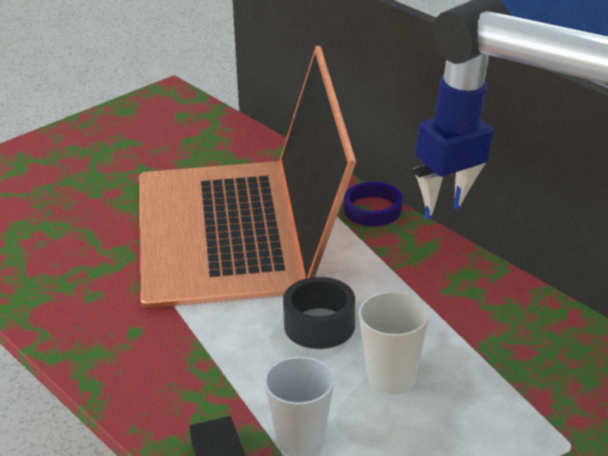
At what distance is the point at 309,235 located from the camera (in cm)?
168.1

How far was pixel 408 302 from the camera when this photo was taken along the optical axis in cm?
148.3

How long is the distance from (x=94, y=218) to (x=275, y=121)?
59.8 centimetres

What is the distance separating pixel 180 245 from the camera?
68.78 inches

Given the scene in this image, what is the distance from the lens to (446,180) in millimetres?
2002

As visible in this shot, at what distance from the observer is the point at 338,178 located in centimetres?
158.3

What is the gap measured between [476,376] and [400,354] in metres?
0.134

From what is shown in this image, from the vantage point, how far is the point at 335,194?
158.3 cm

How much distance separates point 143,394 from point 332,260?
0.378m

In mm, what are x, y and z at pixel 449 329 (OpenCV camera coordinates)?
(201, 139, 1591)

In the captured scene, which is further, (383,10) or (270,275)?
(383,10)

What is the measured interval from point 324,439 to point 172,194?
601mm

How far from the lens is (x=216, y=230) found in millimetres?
1778

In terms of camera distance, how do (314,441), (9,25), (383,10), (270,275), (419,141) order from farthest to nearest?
(9,25) > (383,10) > (270,275) > (419,141) > (314,441)

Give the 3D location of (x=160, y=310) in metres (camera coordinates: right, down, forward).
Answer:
(-0.204, 0.117, 1.643)

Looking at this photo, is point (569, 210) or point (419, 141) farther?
point (569, 210)

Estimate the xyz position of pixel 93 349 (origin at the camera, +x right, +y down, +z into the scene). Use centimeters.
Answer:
(-28.7, 16.5, 157.6)

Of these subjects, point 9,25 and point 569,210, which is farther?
point 9,25

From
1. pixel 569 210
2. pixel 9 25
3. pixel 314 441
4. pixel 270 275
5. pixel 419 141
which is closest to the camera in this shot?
pixel 314 441

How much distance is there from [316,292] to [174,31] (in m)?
2.436

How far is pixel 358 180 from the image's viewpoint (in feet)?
6.280

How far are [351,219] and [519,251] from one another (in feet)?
1.024

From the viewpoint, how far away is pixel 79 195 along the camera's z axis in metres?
1.895
